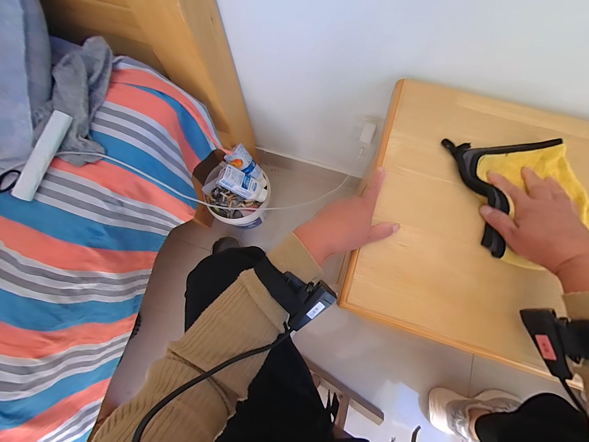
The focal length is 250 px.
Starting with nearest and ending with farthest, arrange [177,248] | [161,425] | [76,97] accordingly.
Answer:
[161,425] < [76,97] < [177,248]

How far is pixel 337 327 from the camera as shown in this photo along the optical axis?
34.42 inches

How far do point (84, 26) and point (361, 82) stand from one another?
565 mm

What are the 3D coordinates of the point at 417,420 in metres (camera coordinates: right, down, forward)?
(0.339, 0.548, 0.688)

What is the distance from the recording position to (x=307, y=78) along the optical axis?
2.042 ft

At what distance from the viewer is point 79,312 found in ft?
1.355

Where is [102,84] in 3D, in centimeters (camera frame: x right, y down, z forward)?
(-33.4, -23.7, 43.5)

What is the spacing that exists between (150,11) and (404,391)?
1065 mm

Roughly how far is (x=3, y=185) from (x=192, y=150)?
319 mm

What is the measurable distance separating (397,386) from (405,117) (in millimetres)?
781

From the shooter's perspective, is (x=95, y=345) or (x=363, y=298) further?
(x=95, y=345)

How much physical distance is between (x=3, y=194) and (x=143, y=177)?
8.00 inches

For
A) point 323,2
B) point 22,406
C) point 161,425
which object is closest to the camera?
point 161,425

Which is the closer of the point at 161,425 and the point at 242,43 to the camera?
the point at 161,425

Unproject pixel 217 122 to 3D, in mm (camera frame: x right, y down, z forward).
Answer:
(-183, -234, 594)

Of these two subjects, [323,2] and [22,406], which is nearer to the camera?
[22,406]

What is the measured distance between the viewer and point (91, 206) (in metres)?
0.398

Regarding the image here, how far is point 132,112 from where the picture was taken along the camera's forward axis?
0.450 meters

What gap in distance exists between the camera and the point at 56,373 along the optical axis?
402 millimetres

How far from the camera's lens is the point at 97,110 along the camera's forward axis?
43.7 centimetres

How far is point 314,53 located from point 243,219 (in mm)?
451

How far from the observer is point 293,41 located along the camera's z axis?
561mm

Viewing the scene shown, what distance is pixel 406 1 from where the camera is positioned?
55.6 cm
